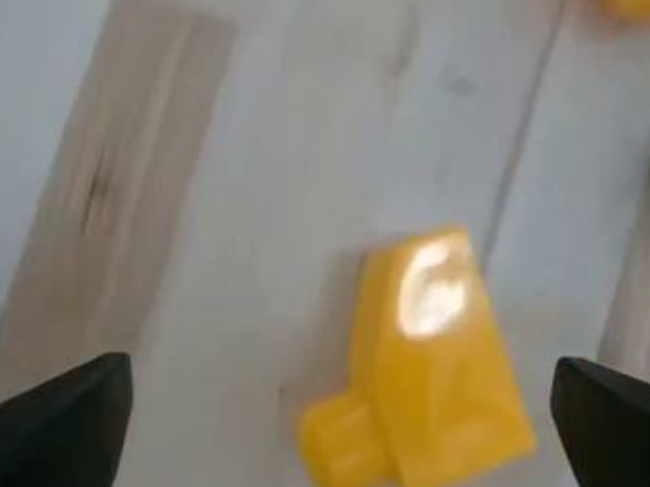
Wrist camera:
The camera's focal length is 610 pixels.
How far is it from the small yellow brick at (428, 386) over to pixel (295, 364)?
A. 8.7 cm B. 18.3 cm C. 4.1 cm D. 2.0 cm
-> C
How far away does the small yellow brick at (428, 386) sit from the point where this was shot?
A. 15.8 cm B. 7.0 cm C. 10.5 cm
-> A
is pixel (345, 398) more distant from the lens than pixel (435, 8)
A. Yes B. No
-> B
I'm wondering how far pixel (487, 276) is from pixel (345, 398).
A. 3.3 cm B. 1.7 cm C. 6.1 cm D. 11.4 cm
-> C
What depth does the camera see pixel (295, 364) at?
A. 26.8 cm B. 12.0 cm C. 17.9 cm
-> C
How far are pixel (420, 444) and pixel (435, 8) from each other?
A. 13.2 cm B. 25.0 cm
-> A
